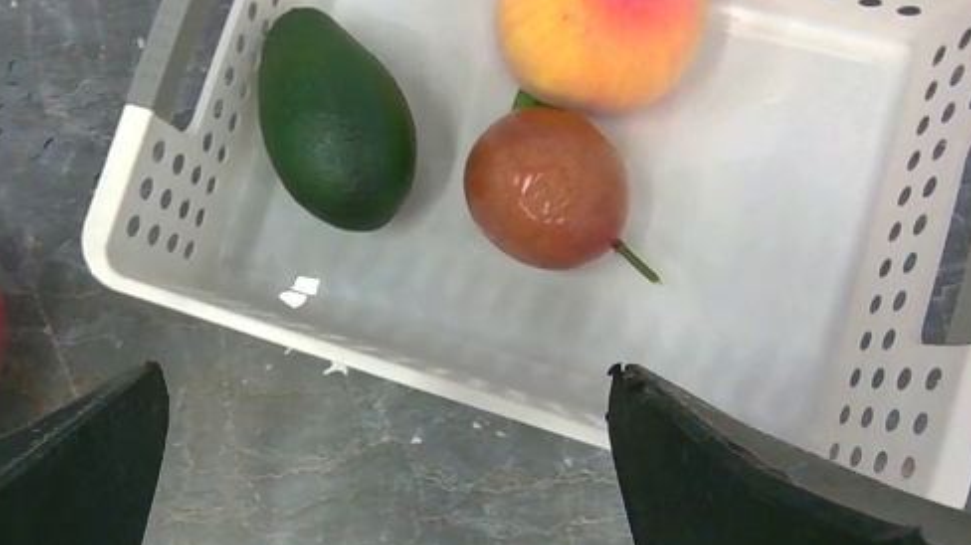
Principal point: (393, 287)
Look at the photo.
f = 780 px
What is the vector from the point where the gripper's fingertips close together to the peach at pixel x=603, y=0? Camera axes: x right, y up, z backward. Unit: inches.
3.0, 4.6, -4.9
